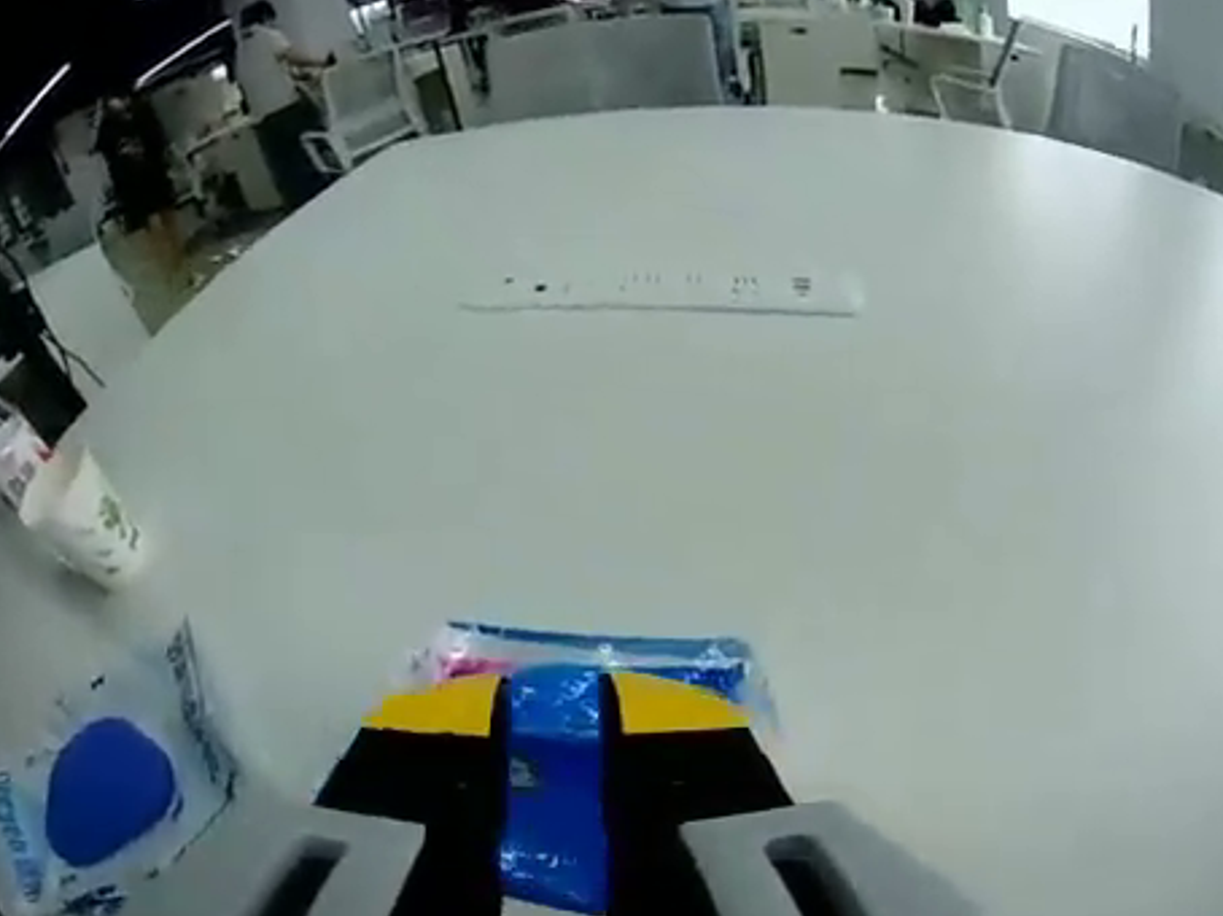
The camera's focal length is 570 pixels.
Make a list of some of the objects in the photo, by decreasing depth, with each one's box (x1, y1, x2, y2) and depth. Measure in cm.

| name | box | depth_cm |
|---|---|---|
| white office chair | [302, 51, 423, 175] | 247.1 |
| white power strip | [461, 272, 865, 315] | 39.4 |
| white paper cup | [19, 450, 148, 587] | 24.7 |

